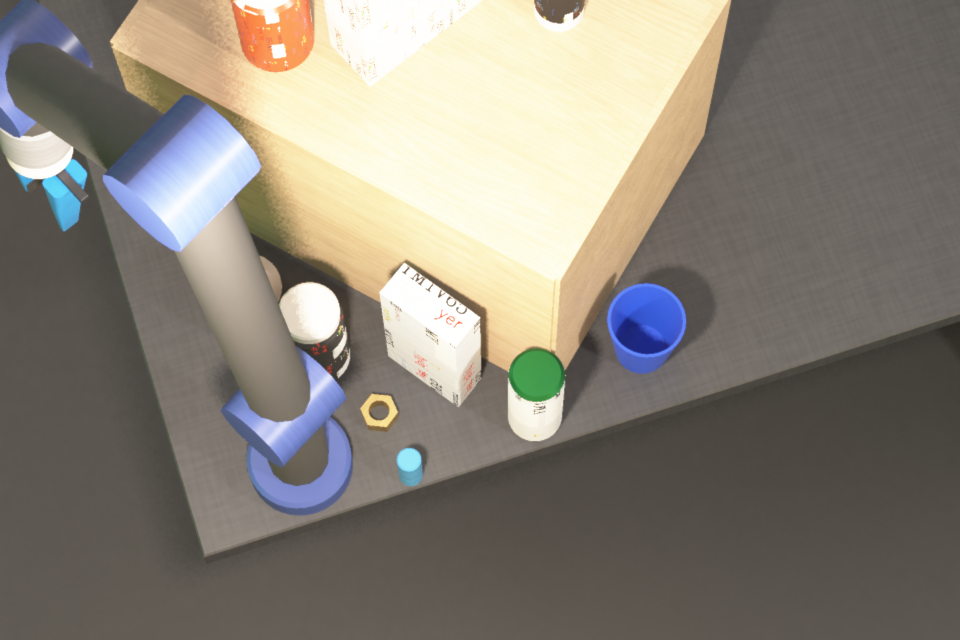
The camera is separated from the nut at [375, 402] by 2.3 metres.
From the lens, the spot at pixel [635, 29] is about 2.1 metres away.
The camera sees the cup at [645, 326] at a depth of 2.3 metres.
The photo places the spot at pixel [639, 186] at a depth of 2.1 metres.
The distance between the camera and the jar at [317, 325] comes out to 2.2 metres.
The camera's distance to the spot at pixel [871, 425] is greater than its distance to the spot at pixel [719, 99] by 0.7 metres.
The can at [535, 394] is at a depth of 2.1 metres.
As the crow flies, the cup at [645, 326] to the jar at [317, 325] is 0.3 metres.
